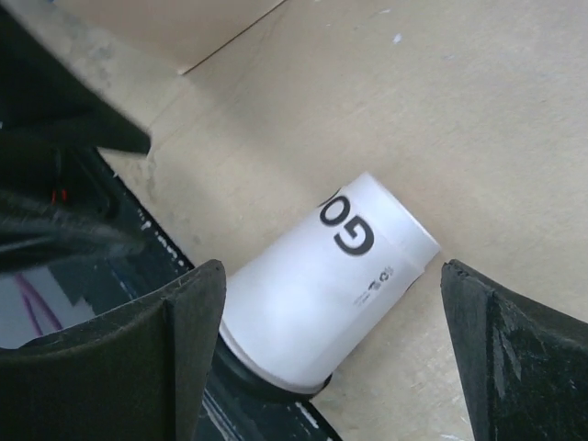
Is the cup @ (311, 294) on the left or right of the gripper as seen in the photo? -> In this image, the cup @ (311, 294) sits on the gripper's left.
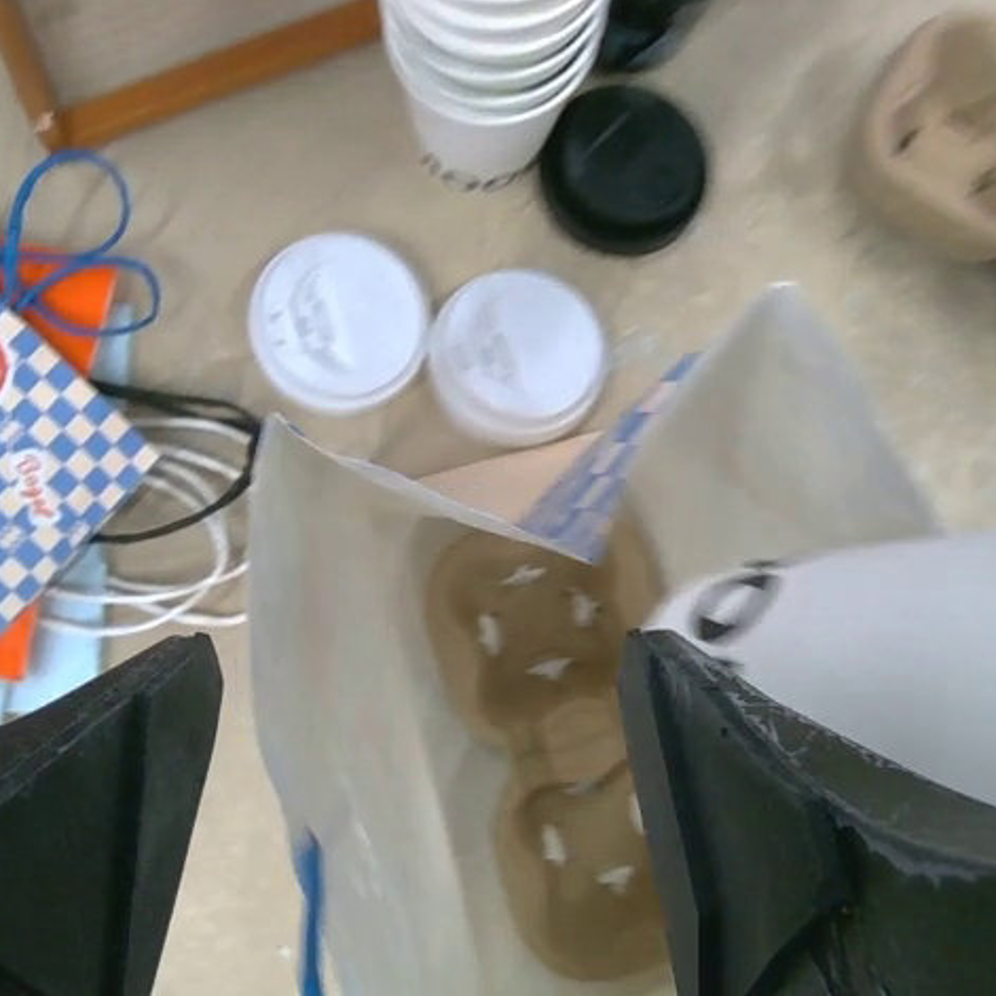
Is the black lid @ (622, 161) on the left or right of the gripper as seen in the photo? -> In this image, the black lid @ (622, 161) sits on the gripper's right.
